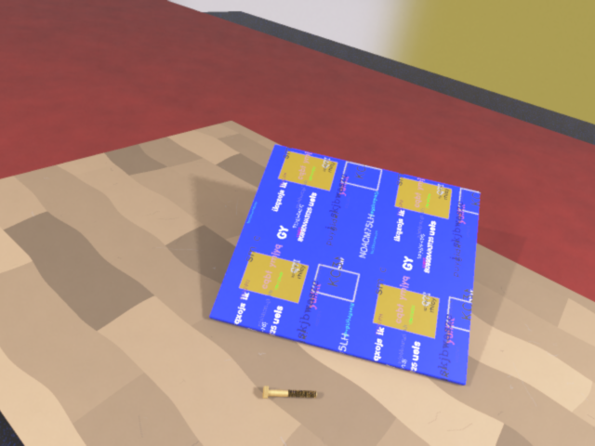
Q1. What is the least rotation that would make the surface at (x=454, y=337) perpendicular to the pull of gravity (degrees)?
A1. ~28°

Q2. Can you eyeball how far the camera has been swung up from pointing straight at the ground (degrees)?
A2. ~56°

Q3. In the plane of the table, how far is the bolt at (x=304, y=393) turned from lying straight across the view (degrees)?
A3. ~1°

